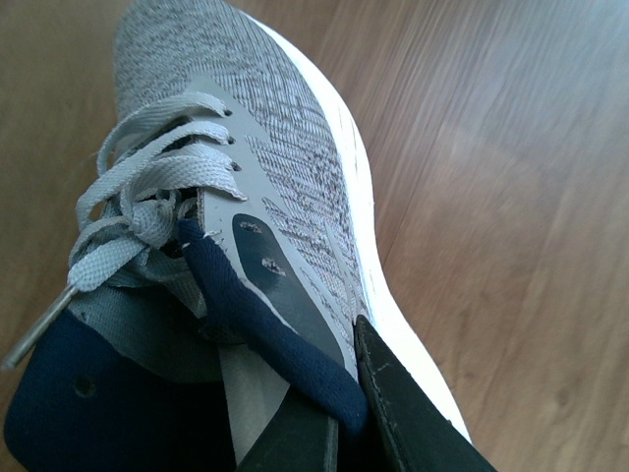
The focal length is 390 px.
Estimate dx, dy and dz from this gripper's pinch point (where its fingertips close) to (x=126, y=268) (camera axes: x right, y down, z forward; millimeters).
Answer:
(-57, -15, 2)

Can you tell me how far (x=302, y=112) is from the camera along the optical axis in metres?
0.129

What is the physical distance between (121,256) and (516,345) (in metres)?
0.299

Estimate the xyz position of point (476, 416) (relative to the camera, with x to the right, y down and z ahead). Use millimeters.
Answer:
(121, 132, 291)

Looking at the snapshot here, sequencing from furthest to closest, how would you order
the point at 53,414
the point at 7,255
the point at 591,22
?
the point at 591,22
the point at 7,255
the point at 53,414

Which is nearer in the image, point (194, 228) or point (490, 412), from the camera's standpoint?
point (194, 228)

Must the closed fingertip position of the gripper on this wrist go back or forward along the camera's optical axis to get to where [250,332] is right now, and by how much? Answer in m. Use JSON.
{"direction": "back", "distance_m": 0.034}

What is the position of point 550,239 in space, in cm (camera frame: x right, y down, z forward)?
(19.0, -0.1, 31.2)

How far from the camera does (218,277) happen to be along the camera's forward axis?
2.73 inches

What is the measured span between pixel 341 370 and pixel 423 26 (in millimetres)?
332

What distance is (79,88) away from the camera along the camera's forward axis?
0.945ft

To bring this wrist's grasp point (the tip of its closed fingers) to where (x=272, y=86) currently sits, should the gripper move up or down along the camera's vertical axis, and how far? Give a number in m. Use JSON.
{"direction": "up", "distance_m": 0.074}

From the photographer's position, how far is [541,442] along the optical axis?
0.959 feet

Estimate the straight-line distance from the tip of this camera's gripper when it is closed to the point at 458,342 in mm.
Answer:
227

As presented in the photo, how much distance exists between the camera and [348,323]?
86 millimetres

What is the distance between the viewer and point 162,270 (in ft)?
0.334

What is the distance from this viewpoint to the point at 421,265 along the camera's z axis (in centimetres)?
30.0

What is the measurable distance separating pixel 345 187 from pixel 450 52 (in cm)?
25.2

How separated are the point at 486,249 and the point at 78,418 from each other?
0.946ft

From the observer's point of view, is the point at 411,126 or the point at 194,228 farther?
the point at 411,126

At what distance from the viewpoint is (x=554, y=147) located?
1.051ft

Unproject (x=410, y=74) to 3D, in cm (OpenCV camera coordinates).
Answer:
(7.7, -13.4, 31.4)

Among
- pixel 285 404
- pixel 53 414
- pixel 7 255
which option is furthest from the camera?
pixel 7 255

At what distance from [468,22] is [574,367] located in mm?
293

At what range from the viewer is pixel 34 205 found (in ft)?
0.897

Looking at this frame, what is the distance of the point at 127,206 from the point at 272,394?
5.7 centimetres
